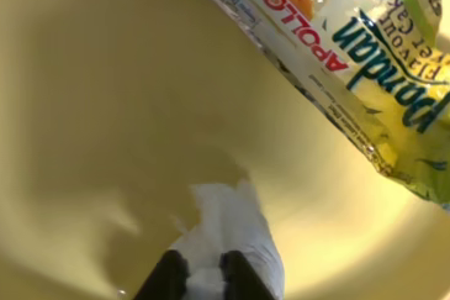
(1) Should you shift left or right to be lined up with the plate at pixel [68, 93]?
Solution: left
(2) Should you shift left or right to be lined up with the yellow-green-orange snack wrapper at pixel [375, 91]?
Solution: right
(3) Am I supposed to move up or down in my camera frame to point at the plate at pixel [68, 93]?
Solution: up
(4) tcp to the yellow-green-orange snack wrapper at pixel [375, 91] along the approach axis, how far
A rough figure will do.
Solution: 39 millimetres
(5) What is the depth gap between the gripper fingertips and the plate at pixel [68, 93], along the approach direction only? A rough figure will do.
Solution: 43 millimetres
